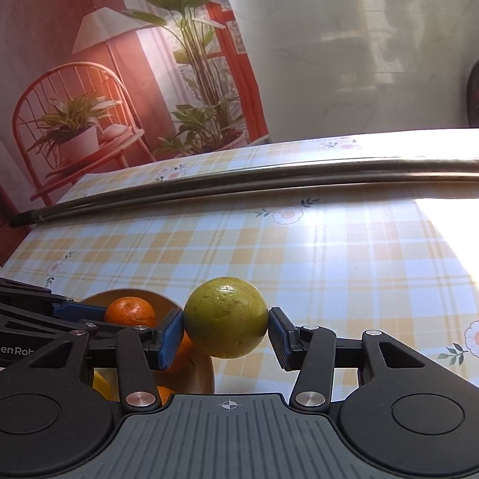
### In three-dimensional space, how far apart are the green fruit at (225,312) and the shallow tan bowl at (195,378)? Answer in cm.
8.0 centimetres

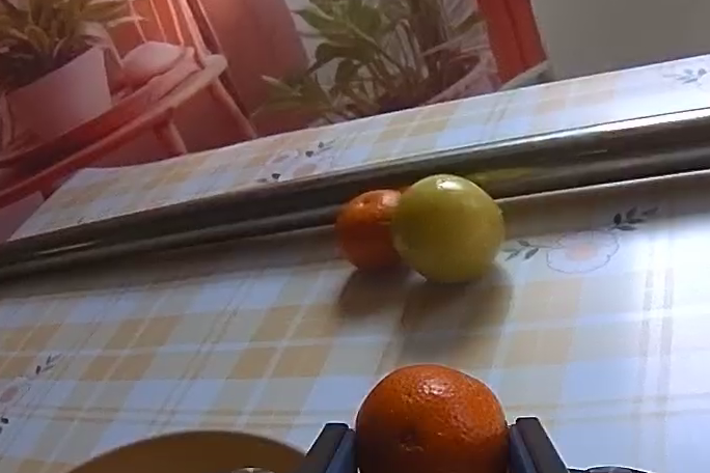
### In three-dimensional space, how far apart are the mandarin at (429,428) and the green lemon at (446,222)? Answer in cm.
19.4 centimetres

